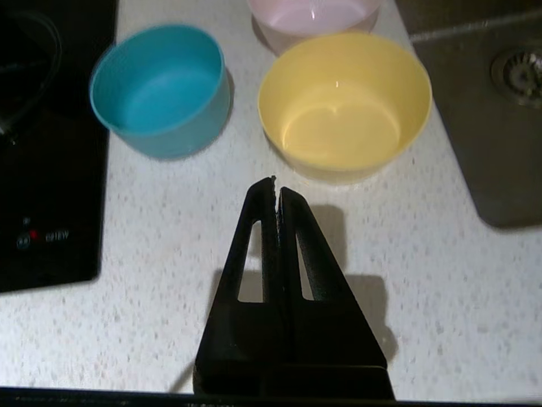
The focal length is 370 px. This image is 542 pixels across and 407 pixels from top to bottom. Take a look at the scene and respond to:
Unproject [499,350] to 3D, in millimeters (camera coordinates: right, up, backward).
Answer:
(144, -93, -244)

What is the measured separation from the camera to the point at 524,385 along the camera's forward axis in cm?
23.5

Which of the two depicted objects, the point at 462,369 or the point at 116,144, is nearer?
the point at 462,369

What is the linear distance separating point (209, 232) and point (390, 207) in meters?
0.14

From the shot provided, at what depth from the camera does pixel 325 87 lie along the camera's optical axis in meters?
0.33

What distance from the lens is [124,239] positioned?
304 millimetres

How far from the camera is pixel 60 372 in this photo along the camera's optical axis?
266 millimetres

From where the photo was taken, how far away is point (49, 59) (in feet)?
1.28

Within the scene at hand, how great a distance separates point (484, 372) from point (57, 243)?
33.3 cm

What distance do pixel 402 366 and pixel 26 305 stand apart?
29.5cm

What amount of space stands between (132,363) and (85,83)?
0.28 meters

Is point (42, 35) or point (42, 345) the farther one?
point (42, 35)

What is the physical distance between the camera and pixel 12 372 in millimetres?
269

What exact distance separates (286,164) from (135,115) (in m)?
0.16

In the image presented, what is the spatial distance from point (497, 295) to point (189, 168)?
25.1cm

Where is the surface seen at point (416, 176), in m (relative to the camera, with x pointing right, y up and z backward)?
(0.113, 0.021, -0.297)

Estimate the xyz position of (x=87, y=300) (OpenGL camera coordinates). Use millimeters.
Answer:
(-150, -79, -286)

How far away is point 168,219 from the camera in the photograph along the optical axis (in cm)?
30.6

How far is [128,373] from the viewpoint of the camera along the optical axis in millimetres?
261

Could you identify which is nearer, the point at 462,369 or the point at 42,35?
the point at 462,369

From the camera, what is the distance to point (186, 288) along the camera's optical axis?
282mm
